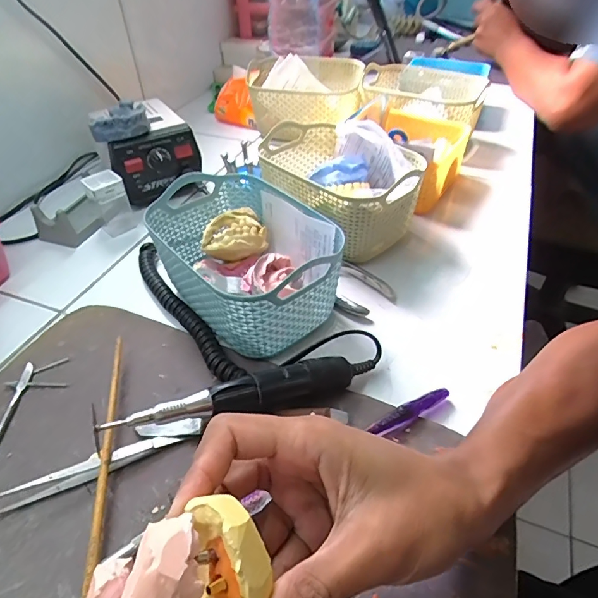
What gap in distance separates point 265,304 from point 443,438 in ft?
0.517

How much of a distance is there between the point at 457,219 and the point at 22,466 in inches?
18.70

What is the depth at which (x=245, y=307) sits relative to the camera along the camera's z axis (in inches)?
12.01

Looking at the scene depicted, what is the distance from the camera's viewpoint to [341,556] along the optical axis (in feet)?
0.532

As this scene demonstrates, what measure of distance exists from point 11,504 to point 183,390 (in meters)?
0.125

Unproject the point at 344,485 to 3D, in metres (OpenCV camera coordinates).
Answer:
(0.019, 0.079, 0.183)

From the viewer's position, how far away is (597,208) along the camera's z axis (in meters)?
0.933

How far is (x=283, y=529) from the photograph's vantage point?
0.661ft

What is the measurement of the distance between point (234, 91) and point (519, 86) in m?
0.509

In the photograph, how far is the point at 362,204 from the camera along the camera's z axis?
38.7 centimetres

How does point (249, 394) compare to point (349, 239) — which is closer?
point (249, 394)

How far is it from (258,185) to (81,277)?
0.713 feet

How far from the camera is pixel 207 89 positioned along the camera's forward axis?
2.737ft

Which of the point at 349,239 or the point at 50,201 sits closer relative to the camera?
the point at 349,239

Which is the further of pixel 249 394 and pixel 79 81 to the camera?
pixel 79 81

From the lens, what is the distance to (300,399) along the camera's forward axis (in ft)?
1.018

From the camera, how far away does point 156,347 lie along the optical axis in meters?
0.371

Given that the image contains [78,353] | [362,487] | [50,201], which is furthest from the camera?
[50,201]

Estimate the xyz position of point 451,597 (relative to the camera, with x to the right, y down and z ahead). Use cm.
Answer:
(8.3, 16.2, 23.5)

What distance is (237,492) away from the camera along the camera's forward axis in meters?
0.197

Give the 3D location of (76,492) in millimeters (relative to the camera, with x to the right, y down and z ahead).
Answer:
(-144, 126, 281)

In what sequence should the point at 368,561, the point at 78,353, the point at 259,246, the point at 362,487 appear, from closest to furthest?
the point at 368,561, the point at 362,487, the point at 78,353, the point at 259,246

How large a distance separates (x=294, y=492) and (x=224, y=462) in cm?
4.8
